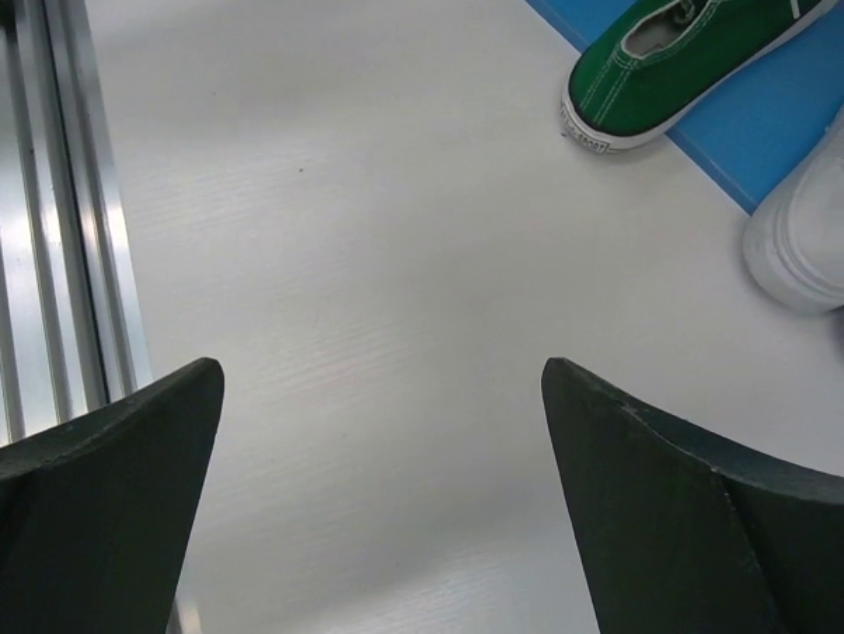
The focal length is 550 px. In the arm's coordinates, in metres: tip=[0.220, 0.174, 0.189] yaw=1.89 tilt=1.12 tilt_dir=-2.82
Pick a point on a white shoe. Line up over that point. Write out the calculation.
White shoe: at (795, 230)
Going straight down, the gripper lands at: (384, 412)
Gap right in the image: about 0.220 m
Gap up in the image: about 0.094 m
Image right, in the arm's axes = (cos(yaw), sin(yaw)) = (cos(1.89), sin(1.89)) = (-0.314, 0.949)
Image up, in the arm's axes = (-sin(yaw), cos(yaw)) = (-0.949, -0.314)
Move = gap right * image right + gap up * image up = 0.220 * (-0.314, 0.949) + 0.094 * (-0.949, -0.314) = (-0.158, 0.179) m
New position = tip + move = (0.220, 0.174) + (-0.158, 0.179) = (0.062, 0.353) m
Distance to move = sqrt((-0.158)^2 + 0.179^2) = 0.239 m
Lined up before moving (within 0.02 m)? 0.239 >= 0.02, so no
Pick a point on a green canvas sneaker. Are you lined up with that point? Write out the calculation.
Green canvas sneaker: at (714, 16)
Going straight down, the gripper lands at: (384, 412)
Gap right in the image: about 0.183 m
Gap up in the image: about 0.216 m
Image right, in the arm's axes = (cos(yaw), sin(yaw)) = (cos(1.89), sin(1.89)) = (-0.314, 0.949)
Image up, in the arm's axes = (-sin(yaw), cos(yaw)) = (-0.949, -0.314)
Move = gap right * image right + gap up * image up = 0.183 * (-0.314, 0.949) + 0.216 * (-0.949, -0.314) = (-0.262, 0.106) m
New position = tip + move = (0.220, 0.174) + (-0.262, 0.106) = (-0.042, 0.280) m
Distance to move = sqrt((-0.262)^2 + 0.106^2) = 0.283 m
Lined up (within 0.02 m)? 0.283 >= 0.02, so no
